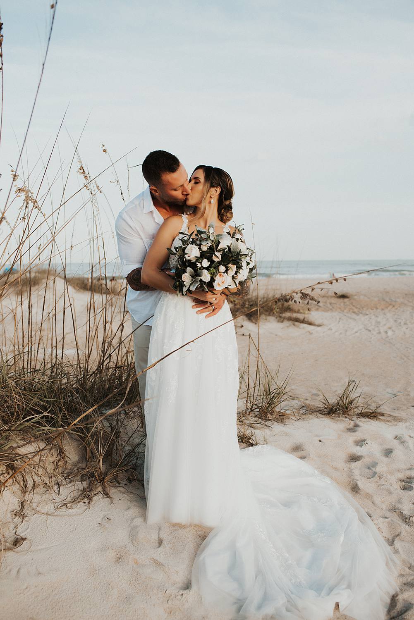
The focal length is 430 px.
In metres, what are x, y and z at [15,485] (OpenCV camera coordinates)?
(-1.18, 1.08, 2.64)

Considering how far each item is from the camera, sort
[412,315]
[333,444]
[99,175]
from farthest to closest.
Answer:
[412,315] > [333,444] > [99,175]

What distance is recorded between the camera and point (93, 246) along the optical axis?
3.80m

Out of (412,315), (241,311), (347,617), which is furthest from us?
(412,315)

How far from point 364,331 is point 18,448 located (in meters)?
8.57

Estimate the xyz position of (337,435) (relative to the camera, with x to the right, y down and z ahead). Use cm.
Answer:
(127, 122, 417)

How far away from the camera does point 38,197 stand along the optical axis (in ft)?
10.5

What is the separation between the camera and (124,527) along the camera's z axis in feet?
8.38

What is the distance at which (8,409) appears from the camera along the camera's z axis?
2922 mm

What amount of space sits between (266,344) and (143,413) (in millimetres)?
5254

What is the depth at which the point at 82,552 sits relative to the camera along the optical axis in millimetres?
2328

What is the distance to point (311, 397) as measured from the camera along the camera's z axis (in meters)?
5.54

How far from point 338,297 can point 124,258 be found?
1146 cm

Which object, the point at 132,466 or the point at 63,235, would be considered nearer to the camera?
the point at 132,466

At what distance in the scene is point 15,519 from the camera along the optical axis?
8.17 ft

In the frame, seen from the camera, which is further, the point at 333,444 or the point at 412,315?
the point at 412,315

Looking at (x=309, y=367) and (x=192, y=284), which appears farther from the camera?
(x=309, y=367)

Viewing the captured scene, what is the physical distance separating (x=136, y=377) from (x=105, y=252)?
115cm

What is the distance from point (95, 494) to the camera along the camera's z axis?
2791 millimetres

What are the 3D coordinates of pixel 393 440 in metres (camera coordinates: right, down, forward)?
(1.78, 1.25, 4.10)

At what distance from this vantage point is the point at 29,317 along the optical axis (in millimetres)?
3348

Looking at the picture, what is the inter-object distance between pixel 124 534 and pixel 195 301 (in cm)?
143

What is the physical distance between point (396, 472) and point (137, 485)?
2.10 m
